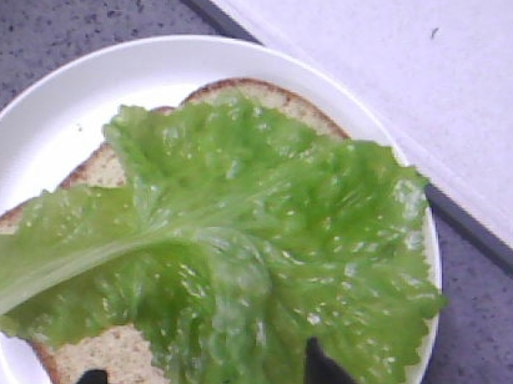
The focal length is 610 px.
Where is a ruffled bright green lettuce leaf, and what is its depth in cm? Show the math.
Location: (258, 235)
Opposite edges: (23, 218), (439, 307)
Size in pixels = √((439 - 23)² + (307 - 218)²) = 425 px
Physical size ≈ 14.0 cm
Distance = focal length × physical size / size in pixels = 610 × 14.0 / 425 = 20.1 cm
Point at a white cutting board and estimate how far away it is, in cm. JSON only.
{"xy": [472, 54], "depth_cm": 25.7}
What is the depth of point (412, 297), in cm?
18.8
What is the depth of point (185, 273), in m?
0.204
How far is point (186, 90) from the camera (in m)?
0.258
